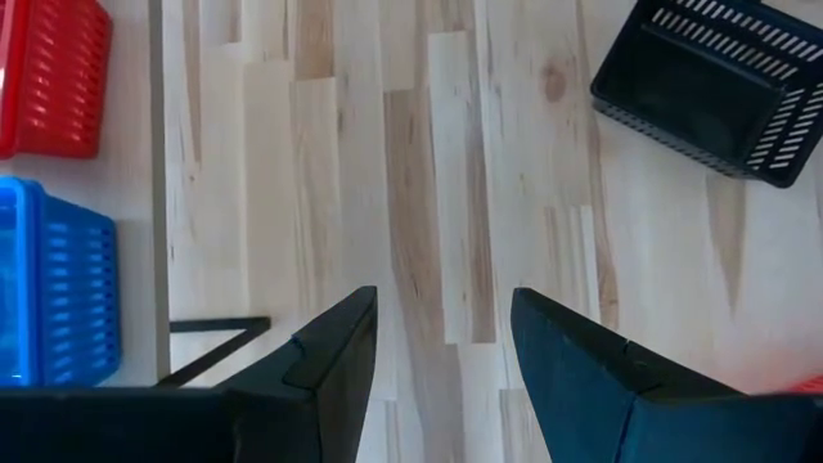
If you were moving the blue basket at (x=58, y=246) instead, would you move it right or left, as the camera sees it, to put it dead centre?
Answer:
Right.
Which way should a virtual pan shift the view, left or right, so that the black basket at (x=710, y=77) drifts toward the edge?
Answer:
Left.
